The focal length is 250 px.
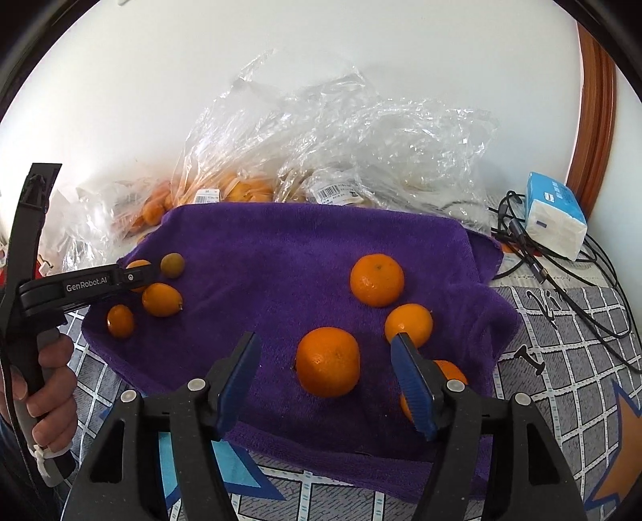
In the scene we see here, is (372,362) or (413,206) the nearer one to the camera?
(372,362)

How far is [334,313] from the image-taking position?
7.24 inches

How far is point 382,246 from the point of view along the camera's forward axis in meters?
0.224

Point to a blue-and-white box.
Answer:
[556, 214]

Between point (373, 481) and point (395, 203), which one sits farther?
point (395, 203)

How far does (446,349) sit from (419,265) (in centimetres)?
8.2

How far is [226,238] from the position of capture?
25.8 centimetres

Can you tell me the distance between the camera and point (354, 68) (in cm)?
24.7

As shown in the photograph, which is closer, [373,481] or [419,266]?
[373,481]

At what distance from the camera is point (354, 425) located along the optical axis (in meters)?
0.125

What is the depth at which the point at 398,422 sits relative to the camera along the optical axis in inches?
4.83

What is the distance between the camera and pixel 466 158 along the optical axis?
9.50 inches

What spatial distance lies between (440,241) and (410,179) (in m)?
0.115

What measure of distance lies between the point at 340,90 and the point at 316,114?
48 mm

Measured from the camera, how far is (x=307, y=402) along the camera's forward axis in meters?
0.138

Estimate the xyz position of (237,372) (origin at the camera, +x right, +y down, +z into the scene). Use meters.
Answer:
(-0.032, 0.036, 0.081)

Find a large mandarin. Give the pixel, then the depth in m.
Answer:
[328,362], 0.123 m

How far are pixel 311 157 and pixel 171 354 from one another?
0.854ft

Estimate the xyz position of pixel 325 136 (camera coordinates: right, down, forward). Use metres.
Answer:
(-0.001, -0.173, 0.279)
